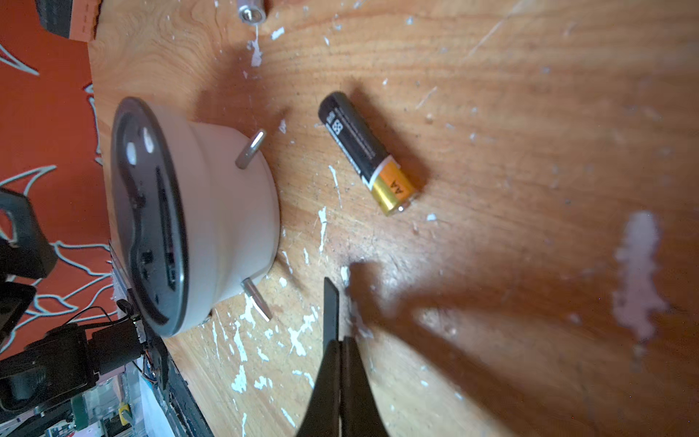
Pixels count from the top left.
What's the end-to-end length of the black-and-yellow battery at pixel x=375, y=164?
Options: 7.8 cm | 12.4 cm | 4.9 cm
4.9 cm
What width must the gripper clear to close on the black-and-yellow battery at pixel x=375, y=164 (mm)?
12 mm
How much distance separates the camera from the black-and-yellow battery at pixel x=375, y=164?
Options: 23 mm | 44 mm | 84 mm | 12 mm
84 mm
